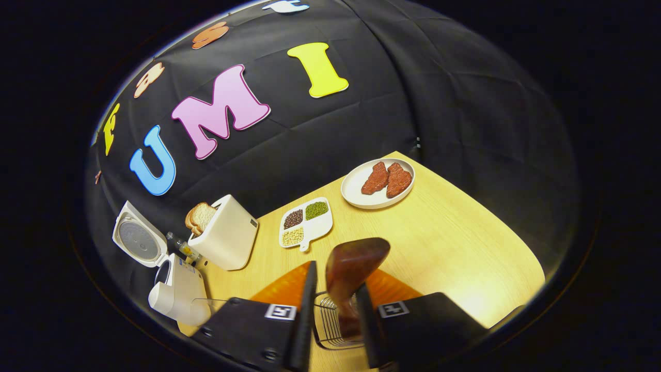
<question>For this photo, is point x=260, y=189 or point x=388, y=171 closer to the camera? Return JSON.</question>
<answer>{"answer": "point x=388, y=171"}</answer>
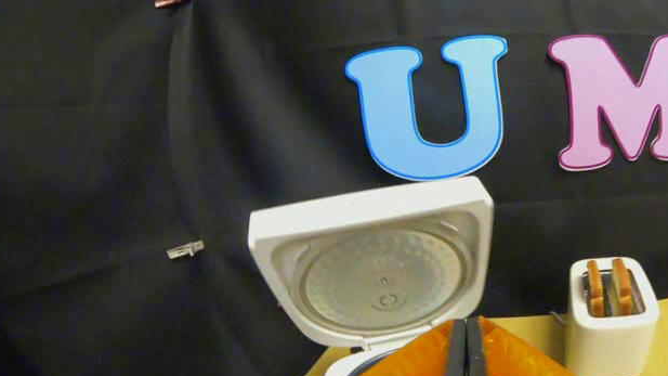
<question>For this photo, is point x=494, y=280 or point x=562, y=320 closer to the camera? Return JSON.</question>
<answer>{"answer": "point x=562, y=320"}</answer>
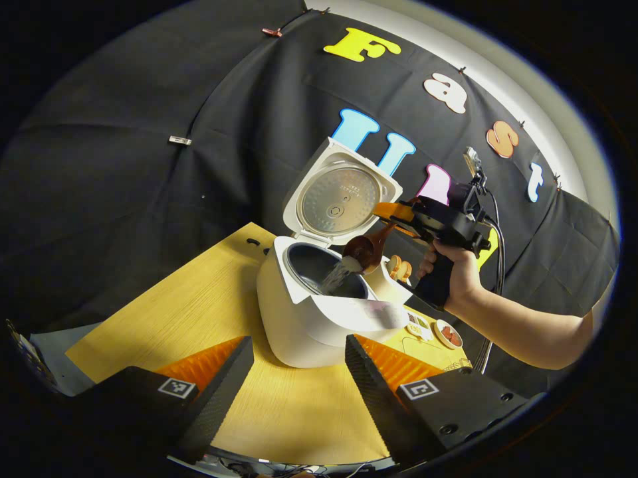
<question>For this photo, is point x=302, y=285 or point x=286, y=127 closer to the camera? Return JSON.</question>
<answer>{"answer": "point x=302, y=285"}</answer>
